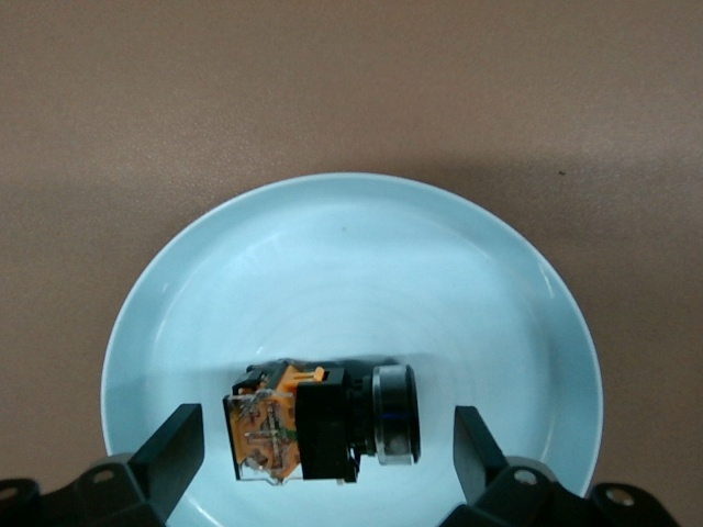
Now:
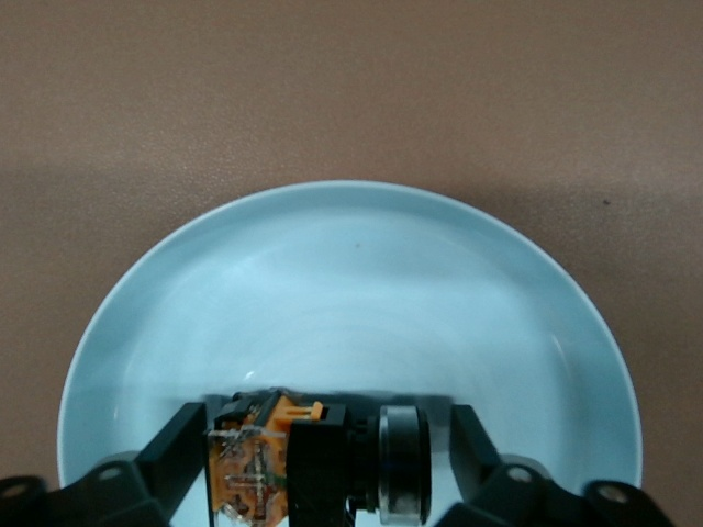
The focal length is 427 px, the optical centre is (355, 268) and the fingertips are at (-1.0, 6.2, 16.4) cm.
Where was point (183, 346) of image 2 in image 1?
[201, 328]
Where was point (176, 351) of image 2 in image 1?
[195, 334]
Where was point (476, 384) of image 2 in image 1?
[457, 343]
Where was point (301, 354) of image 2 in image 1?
[302, 327]
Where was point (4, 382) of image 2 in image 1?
[50, 372]
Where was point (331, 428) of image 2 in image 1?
[332, 387]
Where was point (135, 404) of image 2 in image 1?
[164, 382]
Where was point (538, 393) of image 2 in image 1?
[513, 348]
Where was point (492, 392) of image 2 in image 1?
[472, 349]
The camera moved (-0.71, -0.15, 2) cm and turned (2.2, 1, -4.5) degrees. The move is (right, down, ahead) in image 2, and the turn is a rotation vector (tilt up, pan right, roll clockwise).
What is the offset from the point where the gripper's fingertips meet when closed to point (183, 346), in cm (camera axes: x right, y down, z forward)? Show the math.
In image 1: (201, 328)
Lens distortion: small
With the camera's turn undone = (201, 328) rotated by (-2.2, -1, 4.5) degrees = (187, 333)
Shift in y = 333 − 346 = -13 px
Pixels from centre = 333 − 268 = 65 px
Depth = (focal length × move down − pixels from centre × move ahead) ÷ shift = (427 × (-0.15) − 65 × 2) ÷ (-13) = (-64.05 − 130) ÷ (-13) = -194.05 ÷ (-13) = 14.9 cm
Right of the camera = (x − centre x) × depth ÷ focal length = (183 − 355) × 14.9 ÷ 427 = -6.0 cm
Down from the camera = (y − centre y) × depth ÷ focal length = (346 − 268) × 14.9 ÷ 427 = 2.7 cm
Offset = (right, down, depth) − fingertips = (-6.0, 2.7, 14.9) − (-1.0, 6.2, 16.4) = (-5.0, -3.5, -1.5) cm
Between the fingers? no
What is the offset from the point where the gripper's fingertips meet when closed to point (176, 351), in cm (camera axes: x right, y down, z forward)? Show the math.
In image 1: (195, 334)
Lens distortion: small, but the point shifts too little to triangulate reliably
Depth by eye ≈ 14.5 cm
Right of the camera = (x − centre x) × depth ÷ focal length = (176 − 355) × 14.5 ÷ 427 = -6.1 cm
Down from the camera = (y − centre y) × depth ÷ focal length = (351 − 268) × 14.5 ÷ 427 = 2.8 cm
Offset = (right, down, depth) − fingertips = (-6.1, 2.8, 14.5) − (-1.0, 6.2, 16.4) = (-5.1, -3.4, -1.9) cm
Between the fingers? no
